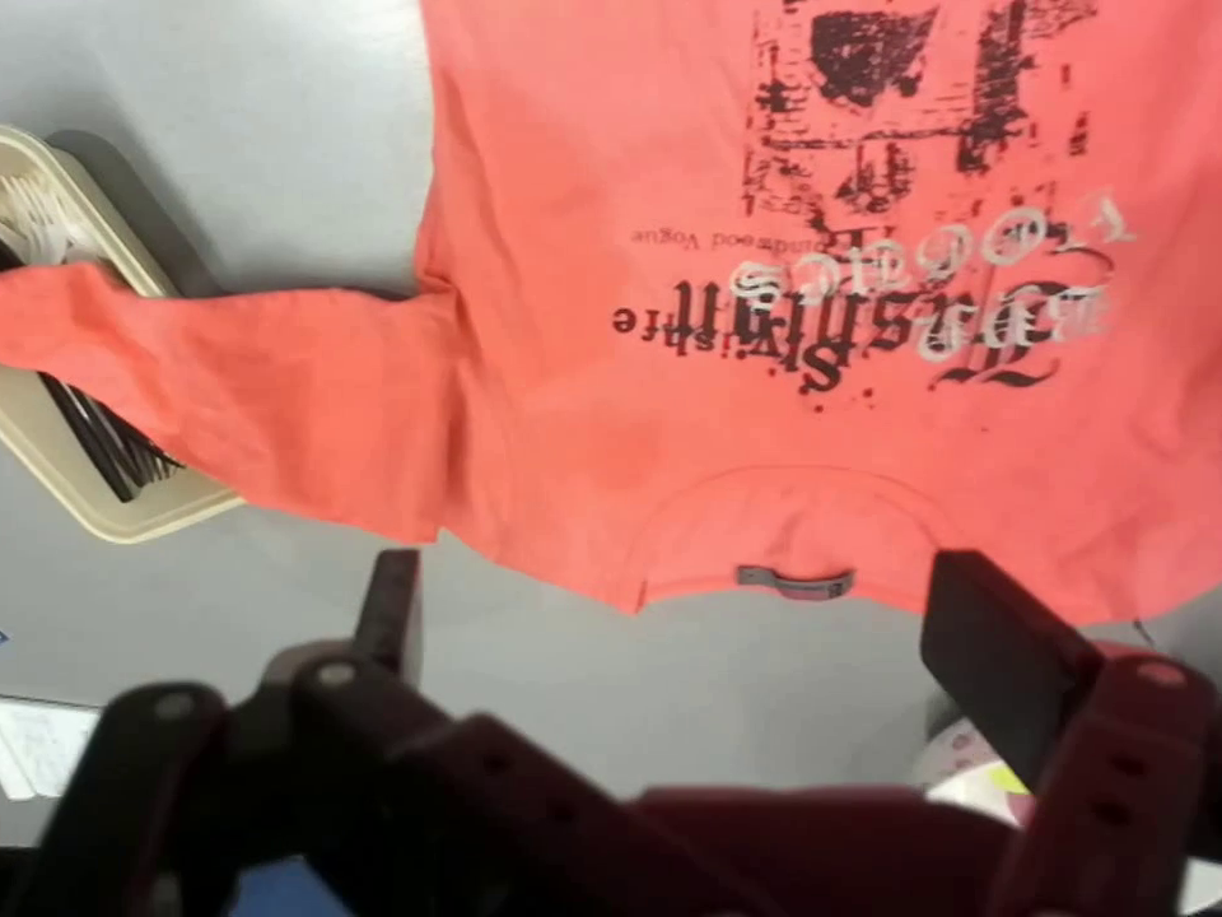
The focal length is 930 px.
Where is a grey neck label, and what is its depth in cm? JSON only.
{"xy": [793, 587], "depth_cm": 53.9}
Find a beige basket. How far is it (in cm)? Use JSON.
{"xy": [22, 414], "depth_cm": 54.5}
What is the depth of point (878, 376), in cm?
44.9
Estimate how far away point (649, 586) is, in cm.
56.3
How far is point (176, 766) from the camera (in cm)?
9.8
